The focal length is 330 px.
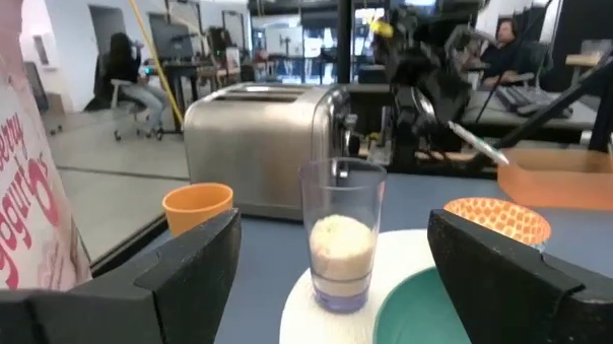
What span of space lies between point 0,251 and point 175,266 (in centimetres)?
11.7

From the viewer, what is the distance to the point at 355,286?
33.6 centimetres

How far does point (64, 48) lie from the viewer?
4.259 meters

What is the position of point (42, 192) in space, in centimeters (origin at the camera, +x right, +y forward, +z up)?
(-16.5, 20.3, -1.3)

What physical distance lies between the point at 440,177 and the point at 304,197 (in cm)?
50.6

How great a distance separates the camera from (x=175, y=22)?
413.0cm

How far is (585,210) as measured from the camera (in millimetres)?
556

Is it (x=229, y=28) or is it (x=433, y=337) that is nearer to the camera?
(x=433, y=337)

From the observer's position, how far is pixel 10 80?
194mm

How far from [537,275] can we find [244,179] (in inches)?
19.39

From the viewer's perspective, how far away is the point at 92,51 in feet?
14.792

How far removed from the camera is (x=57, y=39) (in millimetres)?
4184

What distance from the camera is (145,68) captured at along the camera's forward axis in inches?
165.28

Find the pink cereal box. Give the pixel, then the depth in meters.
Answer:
(17, 159), 0.177 meters

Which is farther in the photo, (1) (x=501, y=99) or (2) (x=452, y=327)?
(1) (x=501, y=99)

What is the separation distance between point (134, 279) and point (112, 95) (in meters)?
4.966

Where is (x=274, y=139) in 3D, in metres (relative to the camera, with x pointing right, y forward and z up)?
(-0.048, 0.496, 0.049)

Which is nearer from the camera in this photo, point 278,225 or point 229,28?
point 278,225
